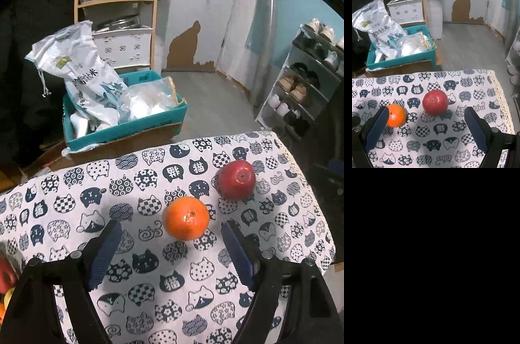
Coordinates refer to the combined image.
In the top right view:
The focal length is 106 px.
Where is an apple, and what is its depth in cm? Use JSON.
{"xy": [435, 102], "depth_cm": 25.9}
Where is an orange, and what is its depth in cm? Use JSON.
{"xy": [396, 115], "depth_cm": 25.4}
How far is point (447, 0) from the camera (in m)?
1.120
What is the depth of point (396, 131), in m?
0.276
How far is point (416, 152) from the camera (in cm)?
23.5
